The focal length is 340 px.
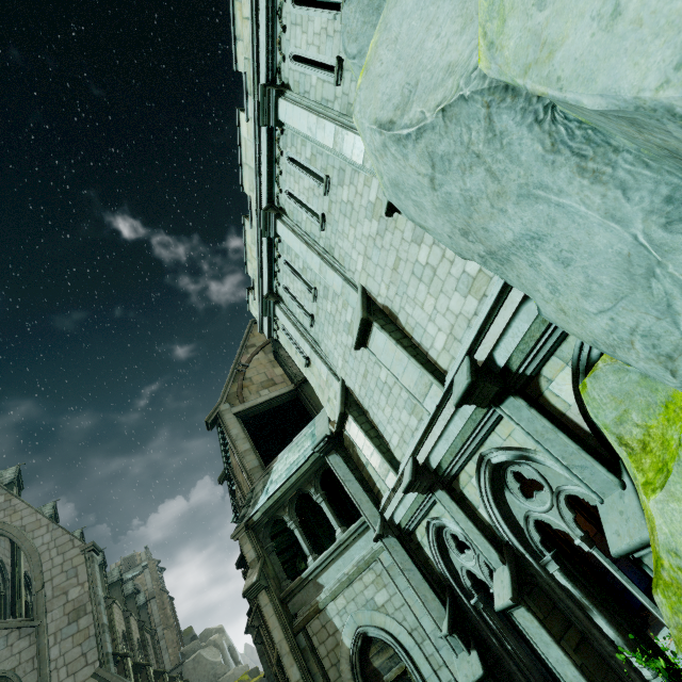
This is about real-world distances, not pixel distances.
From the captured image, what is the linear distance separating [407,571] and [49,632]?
1515 cm

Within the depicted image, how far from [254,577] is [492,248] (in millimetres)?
12037

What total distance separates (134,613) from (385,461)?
51045mm

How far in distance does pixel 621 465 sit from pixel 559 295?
255 cm

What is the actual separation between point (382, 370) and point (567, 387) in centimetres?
428

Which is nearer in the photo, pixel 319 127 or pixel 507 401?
pixel 507 401

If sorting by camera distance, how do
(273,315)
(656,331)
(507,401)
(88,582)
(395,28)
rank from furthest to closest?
(88,582) → (273,315) → (507,401) → (395,28) → (656,331)

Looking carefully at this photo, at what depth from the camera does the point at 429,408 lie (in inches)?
264

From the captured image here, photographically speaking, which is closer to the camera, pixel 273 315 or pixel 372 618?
pixel 372 618

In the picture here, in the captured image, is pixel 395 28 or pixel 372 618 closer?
pixel 395 28

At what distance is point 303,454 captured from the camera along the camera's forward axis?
12422 millimetres

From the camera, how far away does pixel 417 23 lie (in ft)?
10.4

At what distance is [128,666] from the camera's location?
70.4 feet

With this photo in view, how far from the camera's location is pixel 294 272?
38.1 feet

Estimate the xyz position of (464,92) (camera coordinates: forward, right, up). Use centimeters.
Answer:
(271, 98, 197)

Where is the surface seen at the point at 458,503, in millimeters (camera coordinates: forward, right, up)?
(7066, 2440, -3368)

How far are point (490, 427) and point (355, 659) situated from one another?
27.0 ft

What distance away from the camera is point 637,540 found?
12.6ft

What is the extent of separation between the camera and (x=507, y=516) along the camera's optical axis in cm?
662

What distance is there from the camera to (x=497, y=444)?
19.8ft

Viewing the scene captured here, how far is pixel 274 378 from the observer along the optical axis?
61.4 ft

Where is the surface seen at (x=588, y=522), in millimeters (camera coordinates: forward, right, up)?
(10719, 7788, -5711)

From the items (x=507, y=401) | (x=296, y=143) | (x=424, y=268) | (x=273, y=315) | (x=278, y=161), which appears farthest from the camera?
(x=273, y=315)
